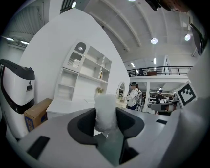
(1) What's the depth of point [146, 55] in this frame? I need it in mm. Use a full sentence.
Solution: The depth of point [146, 55] is 3365 mm.
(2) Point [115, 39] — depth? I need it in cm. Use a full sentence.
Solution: The distance between the lens and point [115, 39] is 362.1 cm.
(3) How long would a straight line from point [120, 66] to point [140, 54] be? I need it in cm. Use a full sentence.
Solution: The segment joining point [120, 66] and point [140, 54] has a length of 386.8 cm.
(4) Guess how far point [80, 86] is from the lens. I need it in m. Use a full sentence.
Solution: Relative to the camera, point [80, 86] sits at a depth of 0.999 m.
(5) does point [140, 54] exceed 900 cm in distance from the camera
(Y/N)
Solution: N
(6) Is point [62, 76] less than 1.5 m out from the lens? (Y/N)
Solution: Y
